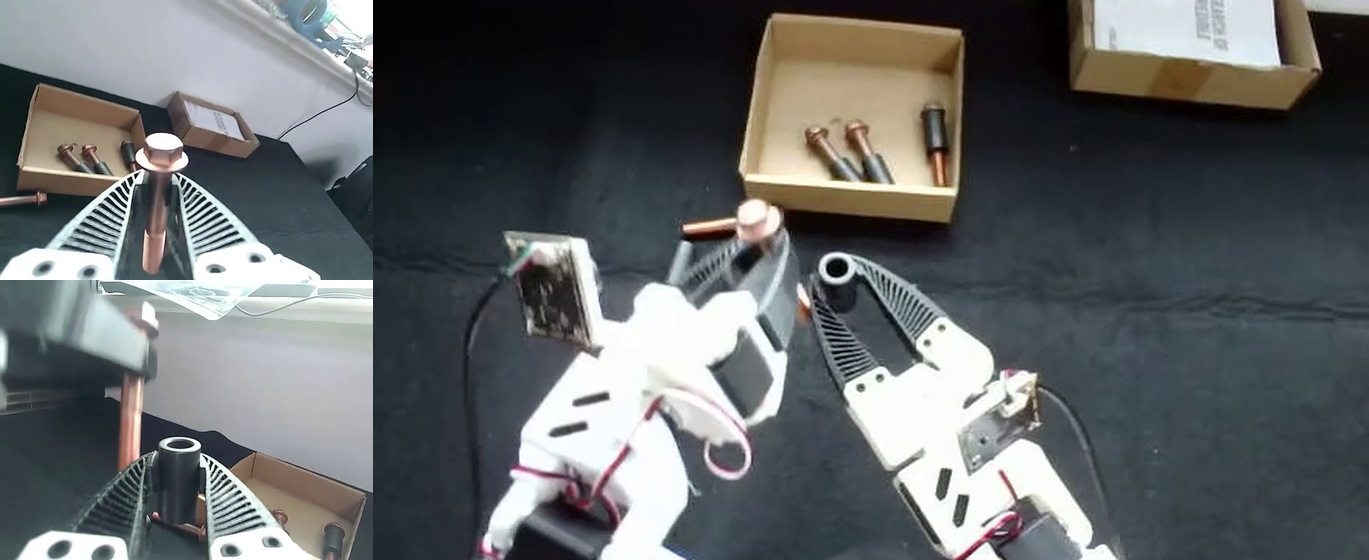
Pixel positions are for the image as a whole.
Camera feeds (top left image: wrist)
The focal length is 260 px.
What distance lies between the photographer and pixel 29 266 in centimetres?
7.0

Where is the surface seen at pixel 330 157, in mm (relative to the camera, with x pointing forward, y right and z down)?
(993, 540, 62)

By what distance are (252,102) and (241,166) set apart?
0.176m

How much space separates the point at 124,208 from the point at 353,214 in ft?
3.187

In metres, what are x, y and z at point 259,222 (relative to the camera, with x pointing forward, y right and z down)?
(0.474, 0.131, 0.147)

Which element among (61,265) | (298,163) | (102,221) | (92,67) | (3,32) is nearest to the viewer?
(61,265)

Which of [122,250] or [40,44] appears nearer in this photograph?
[122,250]

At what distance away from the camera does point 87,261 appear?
7.3 centimetres

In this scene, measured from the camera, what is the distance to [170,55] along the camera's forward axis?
49.0 cm

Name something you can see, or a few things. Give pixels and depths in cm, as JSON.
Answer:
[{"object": "copper hex-headed bolt", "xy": [163, 154], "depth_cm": 10.5}]

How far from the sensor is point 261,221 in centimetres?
47.9

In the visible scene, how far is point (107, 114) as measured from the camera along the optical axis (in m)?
0.420

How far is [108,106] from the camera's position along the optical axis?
1.344 ft

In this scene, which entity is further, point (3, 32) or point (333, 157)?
point (333, 157)

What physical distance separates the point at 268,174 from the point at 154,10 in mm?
421

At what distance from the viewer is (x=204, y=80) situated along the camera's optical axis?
55.7 centimetres

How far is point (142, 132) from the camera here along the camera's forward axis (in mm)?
411

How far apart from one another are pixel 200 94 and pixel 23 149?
0.374 metres
